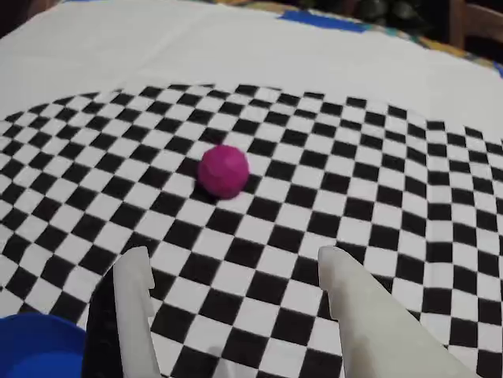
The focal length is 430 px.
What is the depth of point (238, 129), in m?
0.344
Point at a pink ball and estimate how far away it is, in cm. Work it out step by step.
Pixel: (224, 170)
Endpoints: (210, 194), (236, 147)
Size in the image = sqrt((236 - 210)^2 + (194 - 147)^2) = 54 px
Physical size ≈ 3.4 cm
Depth = focal length * physical size / size in the image = 430 * 3.4 / 54 = 27.1 cm
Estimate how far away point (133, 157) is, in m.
0.307
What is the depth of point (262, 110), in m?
0.366
